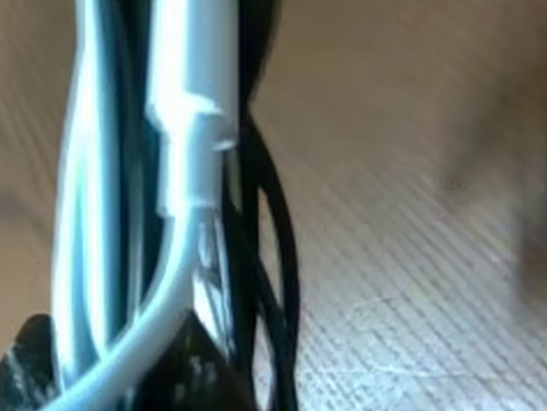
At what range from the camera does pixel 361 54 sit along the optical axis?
256 millimetres

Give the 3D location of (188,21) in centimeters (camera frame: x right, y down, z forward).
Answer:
(-1.1, -2.3, 9.5)

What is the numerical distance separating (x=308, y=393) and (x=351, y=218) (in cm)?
5.7

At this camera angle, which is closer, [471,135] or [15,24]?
[471,135]

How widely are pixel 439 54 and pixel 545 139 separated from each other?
0.040 metres

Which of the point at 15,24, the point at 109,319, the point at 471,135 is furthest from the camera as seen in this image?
the point at 15,24

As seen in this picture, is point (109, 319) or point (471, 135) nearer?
point (109, 319)

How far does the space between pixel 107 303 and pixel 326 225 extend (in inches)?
6.94

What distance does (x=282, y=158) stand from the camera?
0.881 feet

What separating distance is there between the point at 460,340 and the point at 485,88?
0.071 metres

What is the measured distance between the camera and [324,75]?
10.35 inches

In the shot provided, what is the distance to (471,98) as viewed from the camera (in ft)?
0.769

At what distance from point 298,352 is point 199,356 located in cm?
17.8

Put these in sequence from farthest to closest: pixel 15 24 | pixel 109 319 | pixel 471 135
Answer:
pixel 15 24
pixel 471 135
pixel 109 319

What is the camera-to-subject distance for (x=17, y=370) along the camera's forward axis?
7.5 cm

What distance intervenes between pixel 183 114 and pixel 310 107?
0.176 metres

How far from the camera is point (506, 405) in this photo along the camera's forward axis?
0.725 feet

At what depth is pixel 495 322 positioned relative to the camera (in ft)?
0.738

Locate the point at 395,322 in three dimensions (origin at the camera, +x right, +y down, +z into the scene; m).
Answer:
(0.034, 0.034, 0.240)

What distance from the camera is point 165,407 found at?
0.083 meters

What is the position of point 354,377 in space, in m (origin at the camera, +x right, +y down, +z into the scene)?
(0.022, 0.051, 0.245)

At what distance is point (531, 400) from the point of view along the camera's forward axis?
0.716 ft
